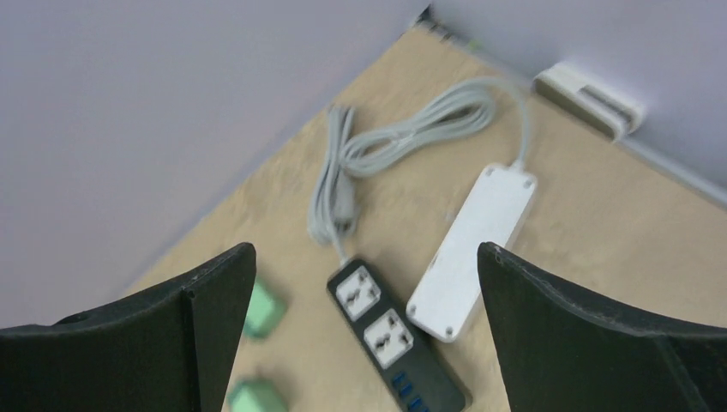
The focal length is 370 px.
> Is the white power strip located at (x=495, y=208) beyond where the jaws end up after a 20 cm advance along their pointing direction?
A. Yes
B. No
B.
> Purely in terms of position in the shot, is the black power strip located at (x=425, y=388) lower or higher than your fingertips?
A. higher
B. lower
B.
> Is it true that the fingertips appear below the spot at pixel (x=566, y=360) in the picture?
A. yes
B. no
B.
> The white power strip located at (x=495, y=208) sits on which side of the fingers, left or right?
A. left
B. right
B.
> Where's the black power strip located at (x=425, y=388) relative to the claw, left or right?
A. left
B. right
B.
